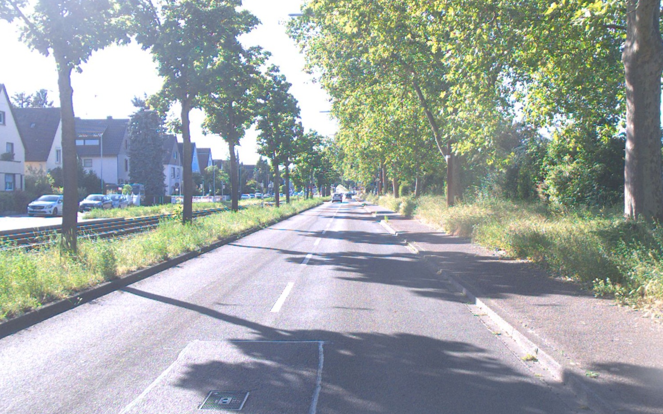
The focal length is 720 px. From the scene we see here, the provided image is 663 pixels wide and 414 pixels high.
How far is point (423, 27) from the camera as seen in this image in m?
18.5

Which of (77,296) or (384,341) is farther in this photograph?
(77,296)

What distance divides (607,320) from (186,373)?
4.62 meters

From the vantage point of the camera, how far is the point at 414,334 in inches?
307

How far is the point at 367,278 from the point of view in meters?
12.7

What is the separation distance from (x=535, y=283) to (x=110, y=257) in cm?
693

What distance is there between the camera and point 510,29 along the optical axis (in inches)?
642

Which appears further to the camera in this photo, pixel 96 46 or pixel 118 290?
pixel 96 46

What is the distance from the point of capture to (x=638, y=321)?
768 centimetres

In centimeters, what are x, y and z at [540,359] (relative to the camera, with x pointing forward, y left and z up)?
(663, -194, -136)

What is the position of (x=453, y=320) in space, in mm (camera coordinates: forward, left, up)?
(8616, -1471, -1299)

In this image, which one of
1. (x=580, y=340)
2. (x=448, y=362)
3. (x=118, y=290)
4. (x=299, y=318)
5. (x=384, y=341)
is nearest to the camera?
(x=448, y=362)

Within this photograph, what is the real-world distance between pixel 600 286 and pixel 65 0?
31.6 ft

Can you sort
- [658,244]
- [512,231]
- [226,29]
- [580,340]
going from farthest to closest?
[226,29] > [512,231] > [658,244] > [580,340]

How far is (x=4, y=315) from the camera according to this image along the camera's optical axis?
8316mm

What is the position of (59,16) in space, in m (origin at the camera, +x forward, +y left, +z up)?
(12.40, 4.60, 3.08)

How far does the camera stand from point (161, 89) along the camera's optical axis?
22.0 meters

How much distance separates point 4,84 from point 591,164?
174 ft

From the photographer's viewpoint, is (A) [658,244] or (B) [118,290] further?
(B) [118,290]

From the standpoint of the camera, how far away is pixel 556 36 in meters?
17.0

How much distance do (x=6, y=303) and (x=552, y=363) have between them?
241 inches

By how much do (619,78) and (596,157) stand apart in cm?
1401

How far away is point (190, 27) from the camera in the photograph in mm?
23724
